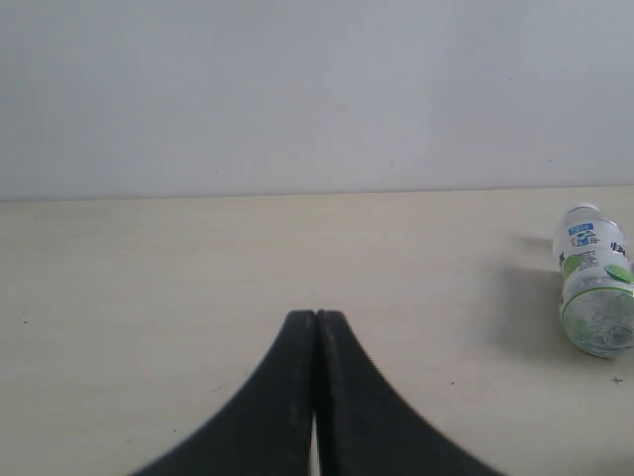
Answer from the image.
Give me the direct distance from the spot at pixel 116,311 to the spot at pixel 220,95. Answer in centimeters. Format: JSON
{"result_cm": 31.8}

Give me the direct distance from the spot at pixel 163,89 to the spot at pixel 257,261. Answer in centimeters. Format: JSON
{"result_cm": 26.6}

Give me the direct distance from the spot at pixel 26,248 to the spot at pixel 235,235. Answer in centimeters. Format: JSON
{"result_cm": 23.9}

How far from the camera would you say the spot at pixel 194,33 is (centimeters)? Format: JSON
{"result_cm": 61.0}

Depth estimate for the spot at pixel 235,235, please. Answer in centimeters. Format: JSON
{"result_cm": 61.1}

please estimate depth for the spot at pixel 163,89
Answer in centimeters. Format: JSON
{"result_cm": 63.9}

